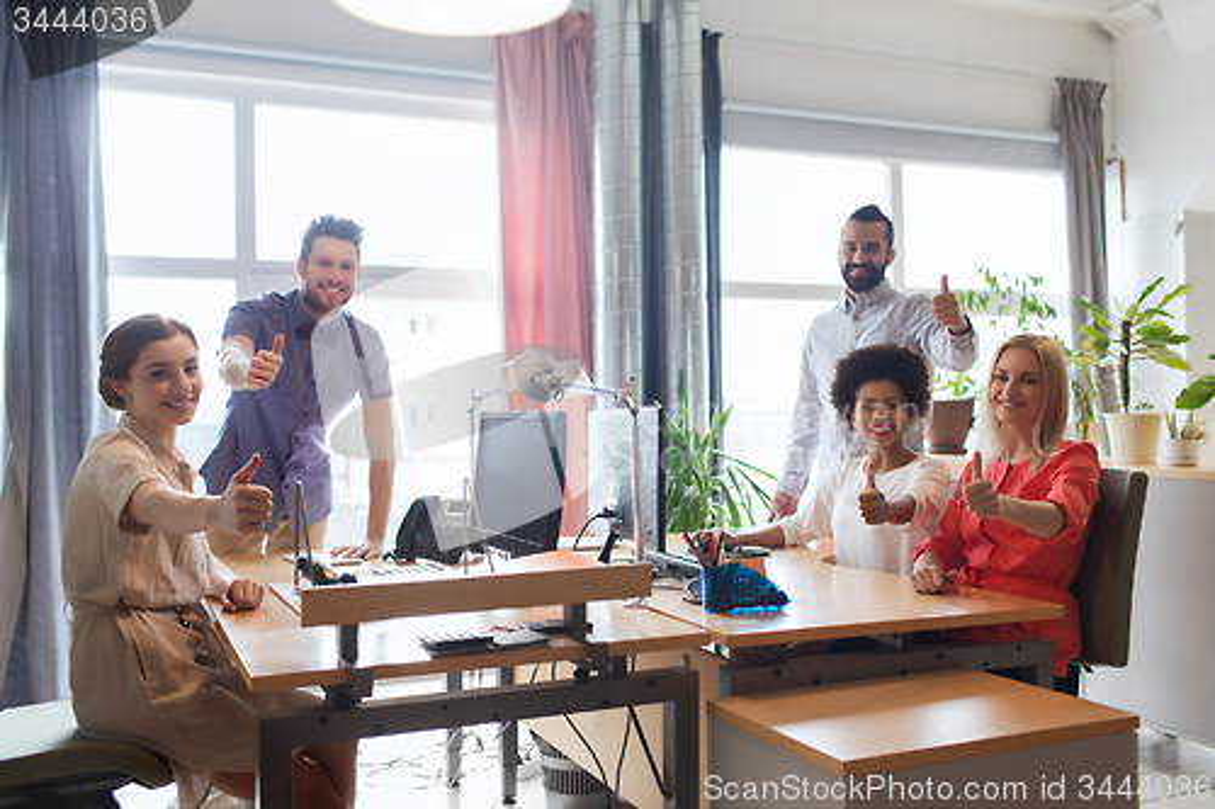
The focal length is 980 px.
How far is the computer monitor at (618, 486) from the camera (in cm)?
201.0
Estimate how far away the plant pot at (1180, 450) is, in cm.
304.3
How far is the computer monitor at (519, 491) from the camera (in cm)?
205.3
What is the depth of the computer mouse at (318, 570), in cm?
147.3
